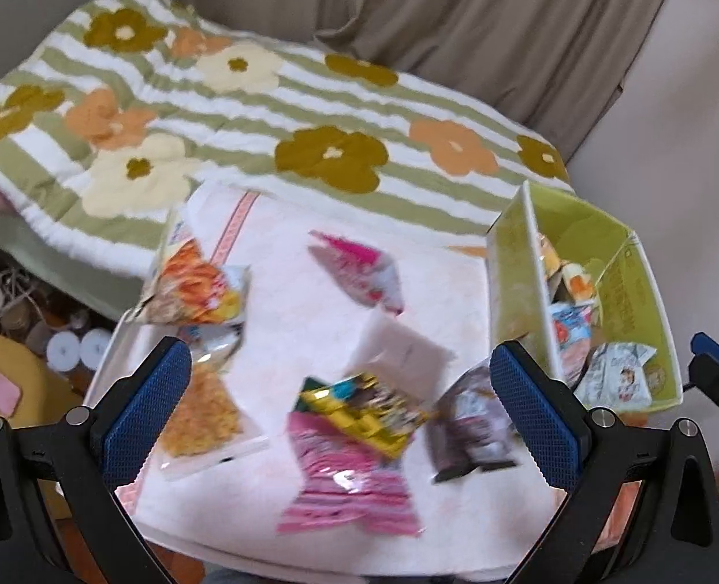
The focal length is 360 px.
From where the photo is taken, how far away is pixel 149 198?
59.2cm

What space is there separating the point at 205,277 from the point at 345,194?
0.537 m

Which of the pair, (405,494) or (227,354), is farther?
(227,354)

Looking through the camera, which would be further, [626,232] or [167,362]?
[626,232]

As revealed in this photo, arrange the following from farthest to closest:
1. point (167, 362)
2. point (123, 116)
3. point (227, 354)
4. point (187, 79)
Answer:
1. point (187, 79)
2. point (123, 116)
3. point (227, 354)
4. point (167, 362)

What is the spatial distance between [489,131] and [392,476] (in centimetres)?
119.0

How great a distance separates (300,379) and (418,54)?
1343 millimetres

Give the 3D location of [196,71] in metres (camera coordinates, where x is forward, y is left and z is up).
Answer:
(0.844, 0.495, 0.656)

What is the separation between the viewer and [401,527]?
25.5 centimetres

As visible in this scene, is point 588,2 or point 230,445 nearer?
point 230,445

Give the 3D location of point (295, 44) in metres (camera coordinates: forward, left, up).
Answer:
(1.090, 0.234, 0.924)

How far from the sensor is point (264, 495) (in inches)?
11.27

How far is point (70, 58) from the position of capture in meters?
0.592

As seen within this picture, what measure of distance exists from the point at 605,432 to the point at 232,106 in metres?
1.011

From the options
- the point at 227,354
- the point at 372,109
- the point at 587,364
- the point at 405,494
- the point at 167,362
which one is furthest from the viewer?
the point at 372,109

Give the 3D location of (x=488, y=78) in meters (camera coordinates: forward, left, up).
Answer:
(1.180, -0.538, 0.840)

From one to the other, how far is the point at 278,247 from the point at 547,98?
144.1 centimetres

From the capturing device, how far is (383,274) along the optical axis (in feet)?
1.278

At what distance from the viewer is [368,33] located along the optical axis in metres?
1.080

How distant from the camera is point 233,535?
10.07 inches

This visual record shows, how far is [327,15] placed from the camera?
1.036 m

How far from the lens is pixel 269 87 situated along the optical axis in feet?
2.975

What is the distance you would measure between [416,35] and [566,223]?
3.483 feet
